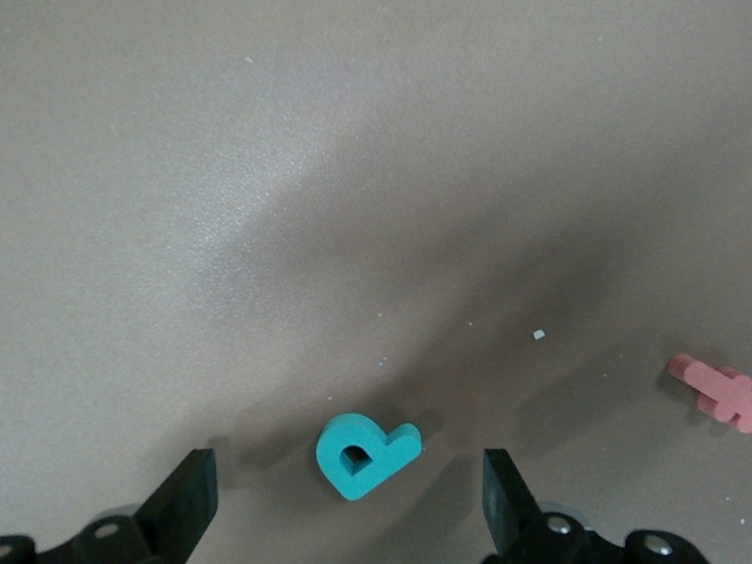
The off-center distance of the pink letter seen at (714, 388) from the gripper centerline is 4.8 inches to the right.
